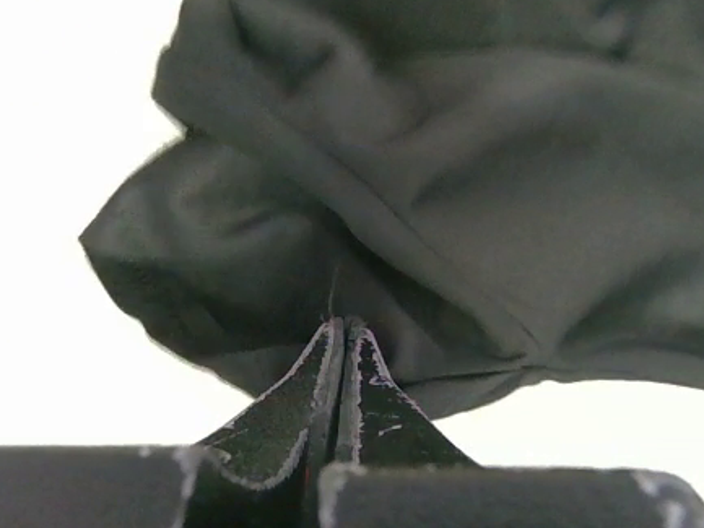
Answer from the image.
- Give the depth of the spot at pixel [621, 413] relative to the camera.
[A] 14.5 centimetres
[B] 30.1 centimetres
[C] 7.0 centimetres
- [B] 30.1 centimetres
- Tell me the distance from the viewpoint to the spot at pixel [73, 39].
[A] 10.5 centimetres
[B] 5.1 centimetres
[C] 2.5 centimetres
[D] 21.3 centimetres
- [D] 21.3 centimetres
- how about the spot at pixel [234, 78], is it farther than 52 centimetres from the camera
[A] Yes
[B] No
- [B] No
- What's the spatial distance between the spot at pixel [142, 212] and the spot at pixel [112, 315]?
[A] 2.4 centimetres
[B] 4.5 centimetres
- [B] 4.5 centimetres
- Distance, the spot at pixel [234, 78] to the spot at pixel [625, 251]?
[A] 7.7 centimetres
[B] 31.7 centimetres
[C] 15.6 centimetres
[D] 64.5 centimetres
- [C] 15.6 centimetres
- Has the spot at pixel [625, 251] got more than 50 centimetres of space between it and the camera?
[A] Yes
[B] No
- [B] No
